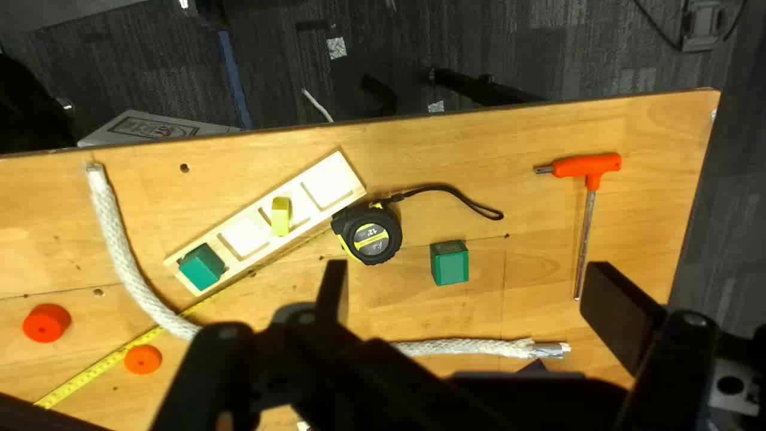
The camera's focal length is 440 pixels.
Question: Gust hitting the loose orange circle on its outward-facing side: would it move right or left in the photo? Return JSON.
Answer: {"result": "right"}

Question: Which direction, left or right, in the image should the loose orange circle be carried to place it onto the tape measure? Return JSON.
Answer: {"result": "right"}

